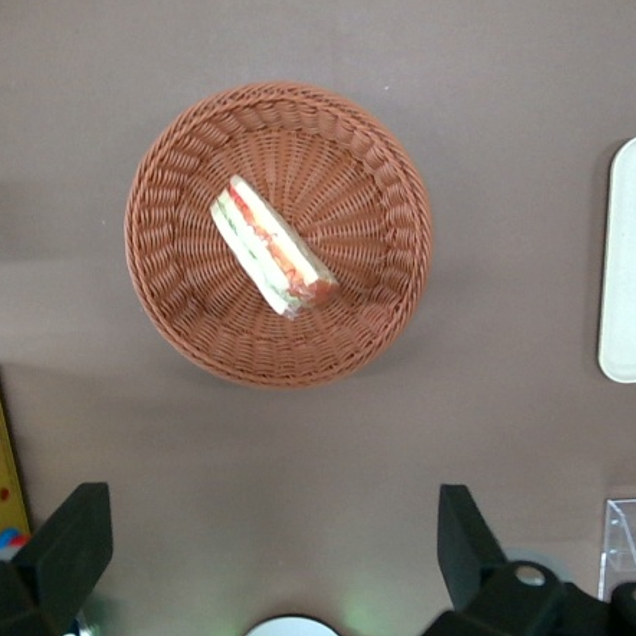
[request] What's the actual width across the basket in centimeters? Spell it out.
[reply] Twenty-nine centimetres
